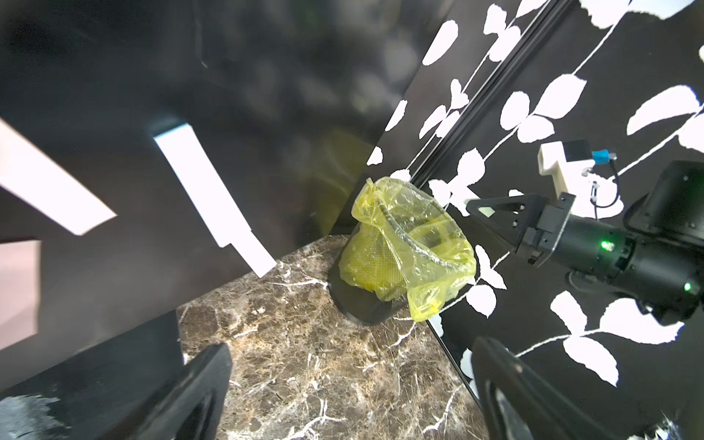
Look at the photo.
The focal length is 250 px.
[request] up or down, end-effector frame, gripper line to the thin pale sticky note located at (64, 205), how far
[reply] 3.3 cm up
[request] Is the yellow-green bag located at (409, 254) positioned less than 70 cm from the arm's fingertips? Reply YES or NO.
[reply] YES
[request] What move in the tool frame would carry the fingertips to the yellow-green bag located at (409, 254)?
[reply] 10.9 cm right; 16.4 cm down; 29.2 cm forward
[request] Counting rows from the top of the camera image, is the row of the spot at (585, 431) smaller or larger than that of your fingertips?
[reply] larger
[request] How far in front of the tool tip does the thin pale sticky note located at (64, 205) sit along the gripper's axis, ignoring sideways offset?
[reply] 5.5 cm
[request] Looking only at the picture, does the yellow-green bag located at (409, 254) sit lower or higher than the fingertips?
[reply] higher
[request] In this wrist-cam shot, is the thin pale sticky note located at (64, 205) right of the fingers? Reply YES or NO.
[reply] NO
